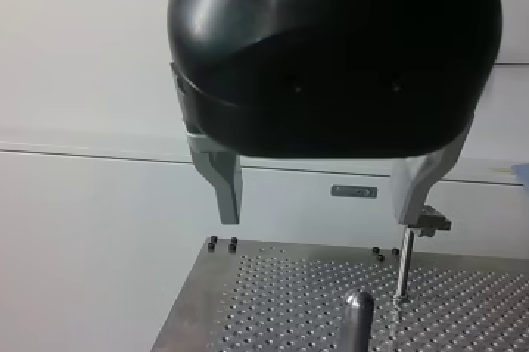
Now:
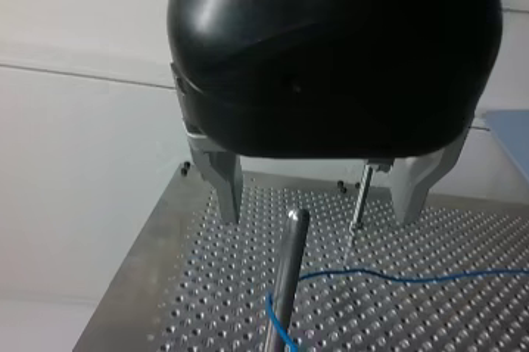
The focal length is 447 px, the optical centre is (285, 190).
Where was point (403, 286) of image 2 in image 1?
out of view
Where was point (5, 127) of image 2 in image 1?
[31, 212]
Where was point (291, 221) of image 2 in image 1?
[350, 309]
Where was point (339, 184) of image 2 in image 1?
[374, 251]
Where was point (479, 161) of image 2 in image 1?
[516, 218]
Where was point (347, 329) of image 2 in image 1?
out of view
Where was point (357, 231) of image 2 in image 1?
[403, 305]
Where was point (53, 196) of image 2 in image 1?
[77, 279]
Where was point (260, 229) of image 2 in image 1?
[295, 307]
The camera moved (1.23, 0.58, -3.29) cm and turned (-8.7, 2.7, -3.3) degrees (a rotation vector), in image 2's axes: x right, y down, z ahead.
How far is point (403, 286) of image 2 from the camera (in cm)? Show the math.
Match in image 1: out of view, so can't triangulate
Estimated depth ~ 45.5 cm
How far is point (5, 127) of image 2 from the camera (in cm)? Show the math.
Match in image 1: (31, 212)
Lens distortion: small
Corrected for the turn = (31, 212) rotated by (8.7, -2.7, 3.3) degrees = (2, 128)
Disparity in x = 2 - 5 = -3 px, too small to triangulate
Estimated depth ~ 111.5 cm
